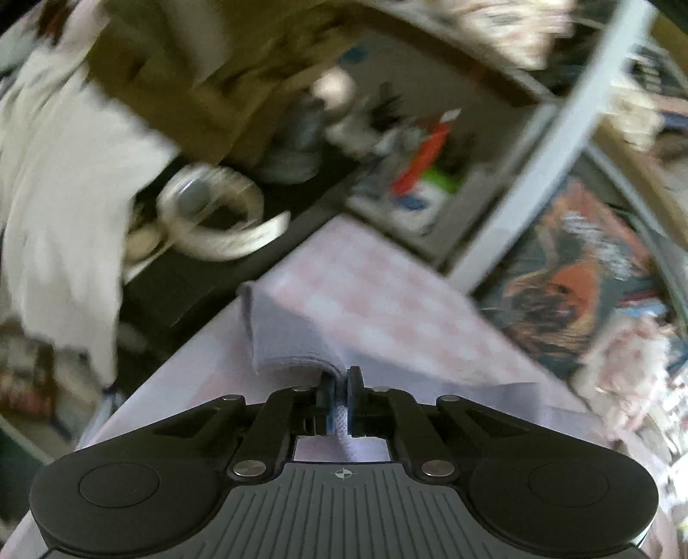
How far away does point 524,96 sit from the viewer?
363 millimetres

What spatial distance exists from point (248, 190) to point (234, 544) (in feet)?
0.761

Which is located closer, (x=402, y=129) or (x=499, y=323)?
(x=499, y=323)

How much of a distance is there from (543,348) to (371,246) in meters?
0.268

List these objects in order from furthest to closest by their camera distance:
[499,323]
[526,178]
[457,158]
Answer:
[457,158]
[499,323]
[526,178]

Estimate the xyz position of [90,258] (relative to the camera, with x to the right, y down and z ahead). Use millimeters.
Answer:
(-161, -24, 156)

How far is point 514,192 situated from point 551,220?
0.209 ft

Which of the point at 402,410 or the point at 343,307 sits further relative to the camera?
the point at 343,307

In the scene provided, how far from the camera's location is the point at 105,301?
0.533ft

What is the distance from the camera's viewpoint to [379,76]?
1.786ft

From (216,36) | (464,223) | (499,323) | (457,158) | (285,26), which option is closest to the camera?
(216,36)

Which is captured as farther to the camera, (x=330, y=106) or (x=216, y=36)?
(x=330, y=106)

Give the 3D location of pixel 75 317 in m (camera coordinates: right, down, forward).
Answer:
(-0.187, 0.014, 0.165)

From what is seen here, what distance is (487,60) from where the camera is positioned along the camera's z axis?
31.1cm

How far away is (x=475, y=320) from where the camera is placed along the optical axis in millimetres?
381

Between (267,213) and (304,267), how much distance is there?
0.065 meters

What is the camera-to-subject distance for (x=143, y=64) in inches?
6.40

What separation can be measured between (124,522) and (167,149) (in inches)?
9.74

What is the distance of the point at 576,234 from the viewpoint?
329 millimetres

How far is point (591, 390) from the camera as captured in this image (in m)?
0.360

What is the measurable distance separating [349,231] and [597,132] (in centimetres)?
39.5

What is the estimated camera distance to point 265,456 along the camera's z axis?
6.2cm

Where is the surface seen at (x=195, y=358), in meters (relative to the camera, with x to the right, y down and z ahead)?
(-0.089, 0.037, 0.175)
